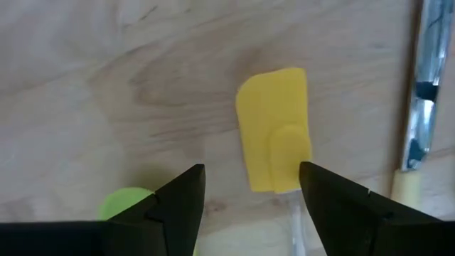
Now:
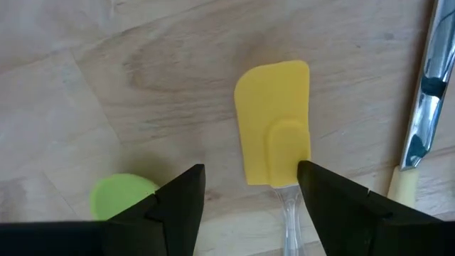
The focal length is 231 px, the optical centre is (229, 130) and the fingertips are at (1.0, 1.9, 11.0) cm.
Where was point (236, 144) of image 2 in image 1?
[239, 153]
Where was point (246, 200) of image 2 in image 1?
[250, 210]
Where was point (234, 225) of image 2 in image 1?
[240, 236]
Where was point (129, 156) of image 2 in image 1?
[136, 170]
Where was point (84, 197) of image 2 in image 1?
[92, 213]
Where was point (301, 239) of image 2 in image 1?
[307, 245]
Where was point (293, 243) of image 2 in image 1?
[300, 249]
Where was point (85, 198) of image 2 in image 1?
[93, 213]
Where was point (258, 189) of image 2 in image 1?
[262, 196]
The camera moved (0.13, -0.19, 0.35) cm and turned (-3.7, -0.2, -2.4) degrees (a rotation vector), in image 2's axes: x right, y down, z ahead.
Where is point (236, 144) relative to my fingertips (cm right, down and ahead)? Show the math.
Same point in image 1: (239, 153)
Lens distortion: small
Corrected for the turn = (239, 153) rotated by (3.7, 0.2, 2.4) degrees = (239, 138)
Parallax in y = 138 - 144 = -6 px, too small to triangulate
Depth ≈ 9.0 cm
Right of the camera = (x - centre x) · depth / focal length = (236 - 229) · 9.0 / 231 = 0.3 cm
Down from the camera = (y - centre y) · depth / focal length = (144 - 130) · 9.0 / 231 = 0.5 cm
From the fingertips = (right, down, depth) - fingertips = (0.3, 0.5, 9.0) - (1.0, 1.9, 11.0) = (-0.7, -1.4, -2.0) cm
Between the fingers? no
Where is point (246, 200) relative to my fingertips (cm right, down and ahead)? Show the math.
Same point in image 1: (250, 210)
Lens distortion: small
Corrected for the turn = (250, 210) rotated by (3.7, 0.2, 2.4) degrees = (247, 194)
Parallax in y = 194 - 200 = -6 px, too small to triangulate
Depth ≈ 10.2 cm
Right of the camera = (x - centre x) · depth / focal length = (246 - 229) · 10.2 / 231 = 0.8 cm
Down from the camera = (y - centre y) · depth / focal length = (200 - 130) · 10.2 / 231 = 3.1 cm
From the fingertips = (right, down, depth) - fingertips = (0.8, 3.1, 10.2) - (1.0, 1.9, 11.0) = (-0.2, 1.2, -0.8) cm
Between the fingers? yes
